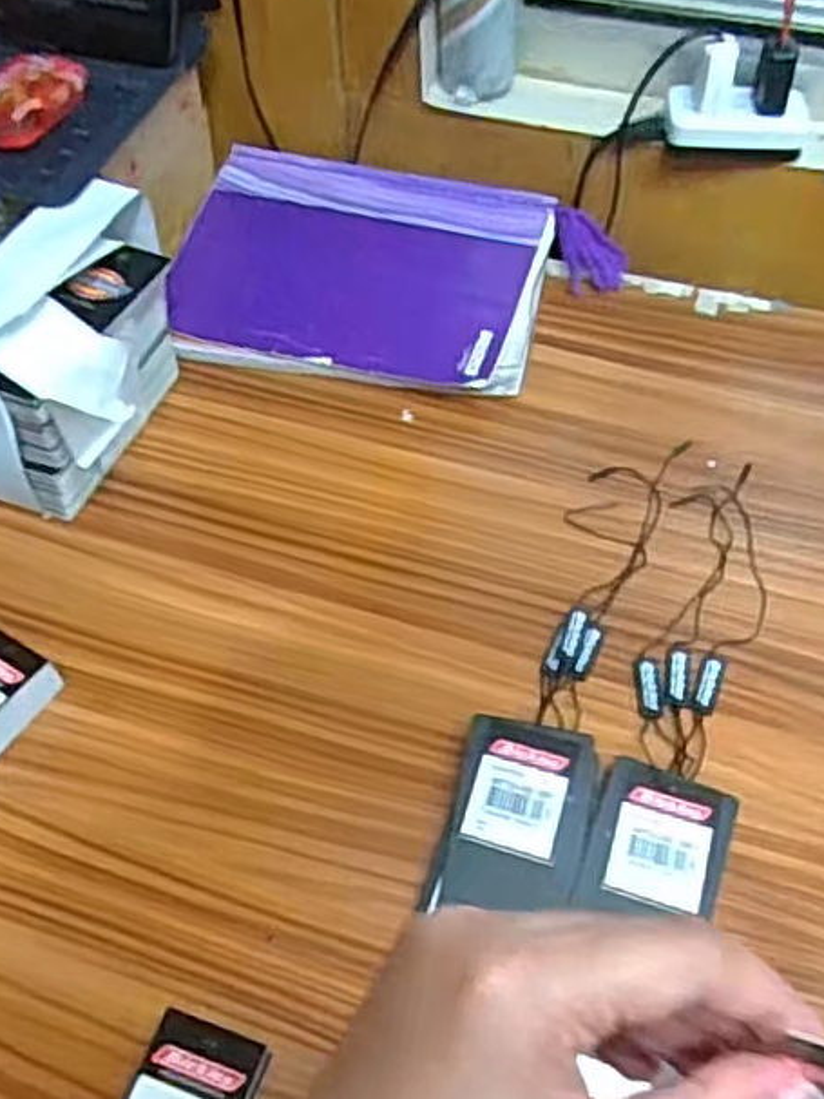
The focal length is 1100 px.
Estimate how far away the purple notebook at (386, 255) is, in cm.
61.5
